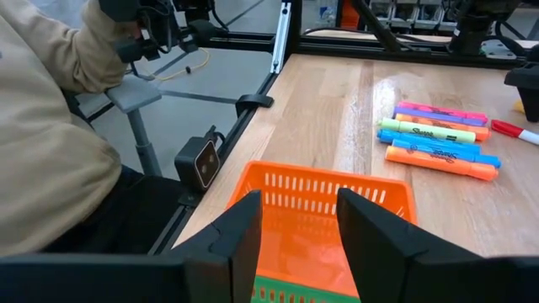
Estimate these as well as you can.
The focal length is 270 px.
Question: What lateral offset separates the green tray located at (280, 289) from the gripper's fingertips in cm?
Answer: Left 0.4 centimeters

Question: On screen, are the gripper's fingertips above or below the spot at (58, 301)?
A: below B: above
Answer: B

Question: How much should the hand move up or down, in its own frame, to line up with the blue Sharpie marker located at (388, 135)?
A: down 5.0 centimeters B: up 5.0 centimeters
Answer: A

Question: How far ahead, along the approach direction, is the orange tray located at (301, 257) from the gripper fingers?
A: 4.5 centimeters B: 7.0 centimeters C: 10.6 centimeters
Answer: C

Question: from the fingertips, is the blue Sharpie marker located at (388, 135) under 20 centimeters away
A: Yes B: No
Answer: B

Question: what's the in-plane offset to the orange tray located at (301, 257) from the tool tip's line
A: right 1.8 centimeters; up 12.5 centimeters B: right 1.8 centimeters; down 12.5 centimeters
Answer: B

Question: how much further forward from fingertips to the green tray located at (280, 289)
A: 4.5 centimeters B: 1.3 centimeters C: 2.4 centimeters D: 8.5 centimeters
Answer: A

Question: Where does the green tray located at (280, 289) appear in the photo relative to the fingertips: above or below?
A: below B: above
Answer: A

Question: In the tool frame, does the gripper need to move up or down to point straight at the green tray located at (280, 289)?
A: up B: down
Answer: B

